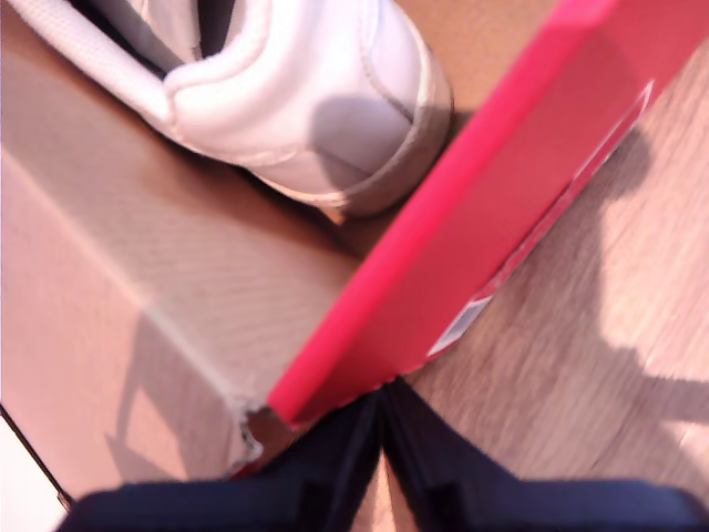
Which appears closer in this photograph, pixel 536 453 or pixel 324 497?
pixel 324 497

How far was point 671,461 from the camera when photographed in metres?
0.157

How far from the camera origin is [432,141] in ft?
0.515

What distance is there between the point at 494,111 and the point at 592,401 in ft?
0.434

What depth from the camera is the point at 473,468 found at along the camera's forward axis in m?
0.082

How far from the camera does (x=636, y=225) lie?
6.37 inches

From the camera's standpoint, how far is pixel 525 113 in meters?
0.066

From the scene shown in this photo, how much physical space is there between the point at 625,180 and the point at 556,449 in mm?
92

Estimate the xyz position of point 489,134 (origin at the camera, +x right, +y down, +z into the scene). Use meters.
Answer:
(0.016, -0.019, 0.066)

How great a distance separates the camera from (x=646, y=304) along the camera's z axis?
161 millimetres

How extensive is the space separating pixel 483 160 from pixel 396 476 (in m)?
0.068

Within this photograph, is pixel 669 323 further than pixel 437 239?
Yes

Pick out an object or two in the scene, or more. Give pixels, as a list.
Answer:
- red wall (487, 212)

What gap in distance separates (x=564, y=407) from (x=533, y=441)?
0.64 inches

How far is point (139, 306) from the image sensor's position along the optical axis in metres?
0.086

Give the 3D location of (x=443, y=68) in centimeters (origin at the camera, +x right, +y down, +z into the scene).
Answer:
(2.7, -7.5, 18.0)

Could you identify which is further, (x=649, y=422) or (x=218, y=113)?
(x=649, y=422)

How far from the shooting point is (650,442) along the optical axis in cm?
16.0
